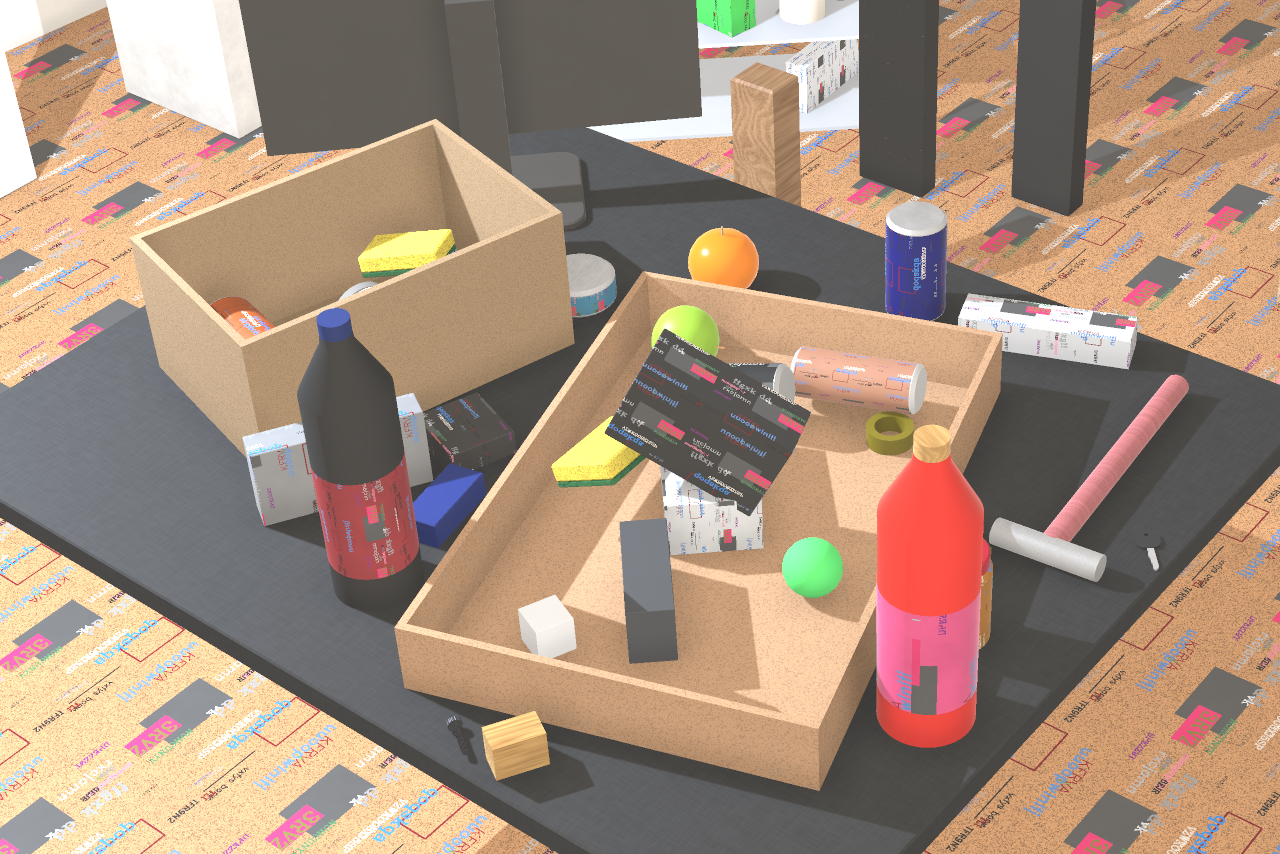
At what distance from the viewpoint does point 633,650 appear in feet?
6.822

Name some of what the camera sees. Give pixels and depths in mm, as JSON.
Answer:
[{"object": "can", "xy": [859, 380], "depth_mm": 2323}, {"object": "key", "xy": [1149, 545], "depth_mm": 2176}]

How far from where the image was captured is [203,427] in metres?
2.423

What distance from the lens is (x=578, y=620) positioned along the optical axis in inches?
84.29

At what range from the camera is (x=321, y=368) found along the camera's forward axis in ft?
6.658

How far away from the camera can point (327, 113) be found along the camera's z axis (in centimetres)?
265.9

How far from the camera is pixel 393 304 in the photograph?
232.7 centimetres

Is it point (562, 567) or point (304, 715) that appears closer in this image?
point (562, 567)

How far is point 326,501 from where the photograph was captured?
2104 mm

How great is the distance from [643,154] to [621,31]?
0.746 feet

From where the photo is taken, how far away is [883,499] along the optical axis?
188.1 cm

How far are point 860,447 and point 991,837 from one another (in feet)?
2.480

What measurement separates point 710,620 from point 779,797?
9.10 inches

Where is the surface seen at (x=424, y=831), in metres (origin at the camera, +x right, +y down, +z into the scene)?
(-0.277, 0.519, 2.918)

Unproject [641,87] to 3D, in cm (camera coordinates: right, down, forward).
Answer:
(0.2, -39.9, 267.0)

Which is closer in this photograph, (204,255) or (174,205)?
(204,255)

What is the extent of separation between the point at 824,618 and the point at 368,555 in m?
0.431

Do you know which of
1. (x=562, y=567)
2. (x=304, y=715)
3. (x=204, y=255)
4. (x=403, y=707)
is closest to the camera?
(x=403, y=707)
